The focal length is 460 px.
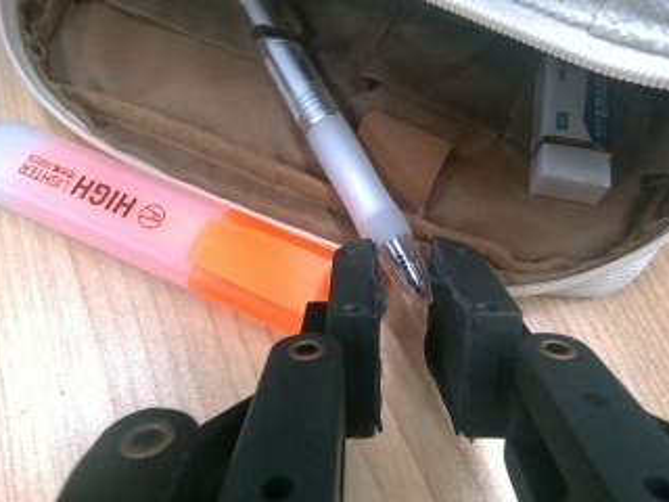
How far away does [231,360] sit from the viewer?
0.12 m

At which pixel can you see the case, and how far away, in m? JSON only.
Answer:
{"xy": [655, 42], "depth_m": 0.064}

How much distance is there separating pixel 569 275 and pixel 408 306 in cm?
4.0

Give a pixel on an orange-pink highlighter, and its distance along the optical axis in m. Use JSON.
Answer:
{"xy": [132, 216], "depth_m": 0.125}

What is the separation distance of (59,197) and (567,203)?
137 mm

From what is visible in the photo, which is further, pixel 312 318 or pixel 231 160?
pixel 231 160

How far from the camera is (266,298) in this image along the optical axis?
0.11 meters

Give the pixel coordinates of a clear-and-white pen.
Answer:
[339,157]

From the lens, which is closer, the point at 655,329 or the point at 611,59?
the point at 611,59

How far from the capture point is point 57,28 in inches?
6.19

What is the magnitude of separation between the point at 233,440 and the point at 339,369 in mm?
18

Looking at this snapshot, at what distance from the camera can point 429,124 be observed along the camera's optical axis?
12.7 centimetres

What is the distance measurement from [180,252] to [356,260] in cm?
5.6

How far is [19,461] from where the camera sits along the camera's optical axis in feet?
0.39

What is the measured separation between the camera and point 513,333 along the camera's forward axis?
6.8cm

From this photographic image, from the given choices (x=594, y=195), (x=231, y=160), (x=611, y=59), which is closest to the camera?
(x=611, y=59)

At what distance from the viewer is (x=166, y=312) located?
0.423 ft

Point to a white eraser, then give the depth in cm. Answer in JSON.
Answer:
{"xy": [571, 147], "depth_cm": 11.1}

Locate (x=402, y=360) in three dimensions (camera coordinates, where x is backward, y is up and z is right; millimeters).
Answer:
(-118, -29, 18)

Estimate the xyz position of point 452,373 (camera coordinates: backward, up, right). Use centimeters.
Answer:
(-7.7, -2.1, 2.0)

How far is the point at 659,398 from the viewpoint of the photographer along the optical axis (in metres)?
0.11
